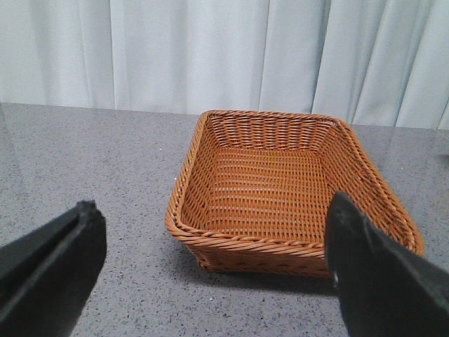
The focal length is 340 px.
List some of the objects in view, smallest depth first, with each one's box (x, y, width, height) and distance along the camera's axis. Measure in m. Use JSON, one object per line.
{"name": "brown wicker basket", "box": [166, 110, 257, 167], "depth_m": 0.477}
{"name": "white curtain", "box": [0, 0, 449, 129], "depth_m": 0.699}

